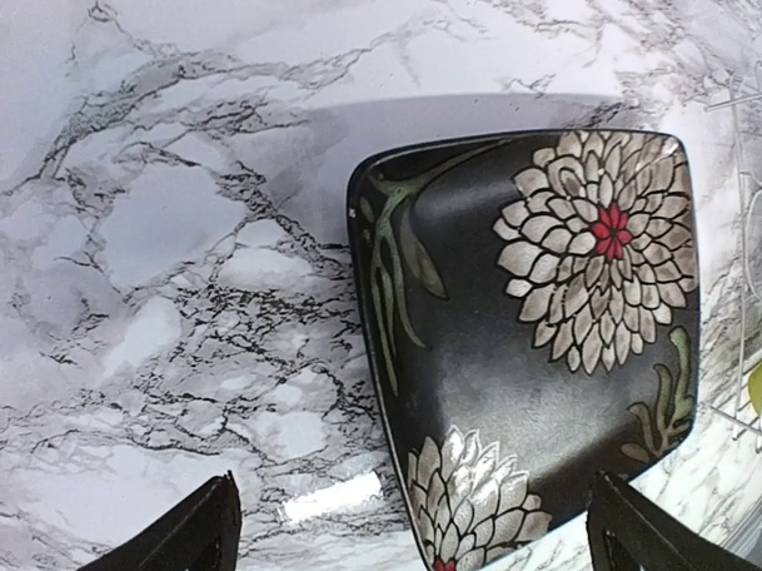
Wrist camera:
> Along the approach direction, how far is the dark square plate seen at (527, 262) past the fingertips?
10.4cm ahead.
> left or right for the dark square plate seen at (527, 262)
Looks like right.
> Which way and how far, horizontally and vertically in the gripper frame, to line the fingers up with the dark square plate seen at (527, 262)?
Shift 5.0cm right and 2.3cm up.
